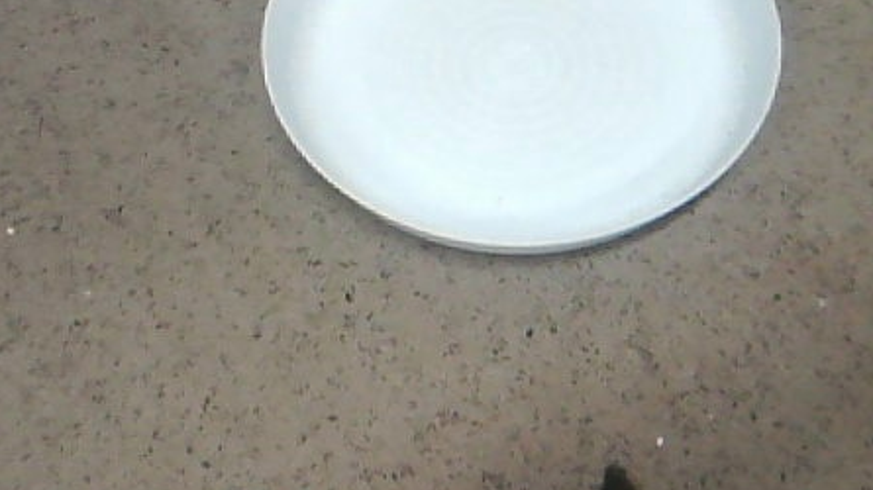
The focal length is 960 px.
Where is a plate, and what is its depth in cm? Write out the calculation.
Pixel: (528, 85)
Opposite edges: (267, 85), (775, 85)
Apparent size = 775 - 267 = 508 px
Real size: about 17.7 cm
Distance = focal length * real size / apparent size = 960 * 17.7 / 508 = 33.4 cm
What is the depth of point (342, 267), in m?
0.33
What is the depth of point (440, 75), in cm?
35.7
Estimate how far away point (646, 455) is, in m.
0.30
